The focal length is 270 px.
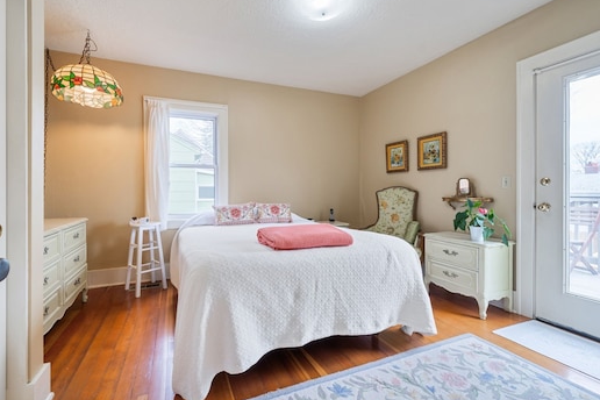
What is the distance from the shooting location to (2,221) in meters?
1.03

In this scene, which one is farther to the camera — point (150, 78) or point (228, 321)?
point (150, 78)

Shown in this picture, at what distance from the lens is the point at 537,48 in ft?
7.94

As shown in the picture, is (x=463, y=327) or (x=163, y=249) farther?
(x=163, y=249)

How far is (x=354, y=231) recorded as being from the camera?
2.48m

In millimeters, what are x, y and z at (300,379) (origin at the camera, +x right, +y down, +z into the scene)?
(-14, 1022, 1571)

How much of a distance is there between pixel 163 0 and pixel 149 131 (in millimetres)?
1401

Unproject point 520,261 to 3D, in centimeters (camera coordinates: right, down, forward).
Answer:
(188, 52, 257)

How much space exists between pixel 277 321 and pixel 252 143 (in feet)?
8.49

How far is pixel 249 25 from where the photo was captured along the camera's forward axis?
2.36 metres

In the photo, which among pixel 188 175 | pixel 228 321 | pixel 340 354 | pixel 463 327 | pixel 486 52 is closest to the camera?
pixel 228 321

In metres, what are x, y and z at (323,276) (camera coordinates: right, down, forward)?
(0.13, 0.46, 1.66)

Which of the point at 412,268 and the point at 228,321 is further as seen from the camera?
the point at 412,268

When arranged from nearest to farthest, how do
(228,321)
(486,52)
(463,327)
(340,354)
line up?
(228,321) → (340,354) → (463,327) → (486,52)

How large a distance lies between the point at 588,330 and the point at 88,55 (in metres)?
5.03

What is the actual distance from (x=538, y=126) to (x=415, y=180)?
1306mm

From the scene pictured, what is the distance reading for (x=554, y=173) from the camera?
237 cm

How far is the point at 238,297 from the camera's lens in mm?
1408

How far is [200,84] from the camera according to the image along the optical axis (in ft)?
10.7

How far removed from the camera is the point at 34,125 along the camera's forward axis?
115 centimetres

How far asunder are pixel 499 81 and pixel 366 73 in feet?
4.66

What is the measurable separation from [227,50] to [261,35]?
46 centimetres

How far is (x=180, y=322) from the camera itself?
1345mm
